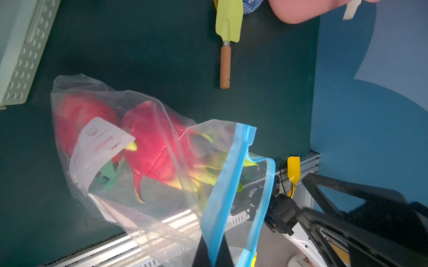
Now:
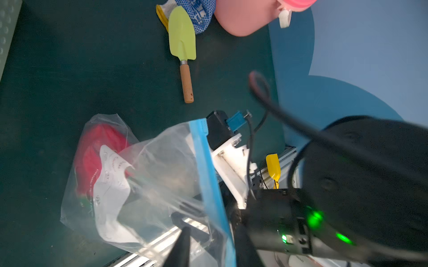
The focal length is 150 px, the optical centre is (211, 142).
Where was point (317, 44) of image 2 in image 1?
[374, 45]
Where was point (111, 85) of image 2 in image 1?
[151, 56]
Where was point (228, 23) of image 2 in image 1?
[281, 7]
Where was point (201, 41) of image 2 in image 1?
[247, 23]
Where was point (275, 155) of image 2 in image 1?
[298, 158]
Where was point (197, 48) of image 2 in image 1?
[242, 30]
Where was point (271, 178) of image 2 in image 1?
[289, 180]
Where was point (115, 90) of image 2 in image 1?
[154, 63]
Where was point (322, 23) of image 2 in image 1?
[387, 21]
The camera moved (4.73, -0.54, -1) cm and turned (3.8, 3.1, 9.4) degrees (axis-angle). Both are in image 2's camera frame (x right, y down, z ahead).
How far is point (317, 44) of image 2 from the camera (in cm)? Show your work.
Same point in image 1: (374, 45)
Lens distortion: small, but non-square pixels can throw off triangulation
Depth ≈ 42.2 cm
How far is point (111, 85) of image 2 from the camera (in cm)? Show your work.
Same point in image 1: (151, 56)
Lens distortion: small, but non-square pixels can throw off triangulation
Depth ≈ 29.9 cm
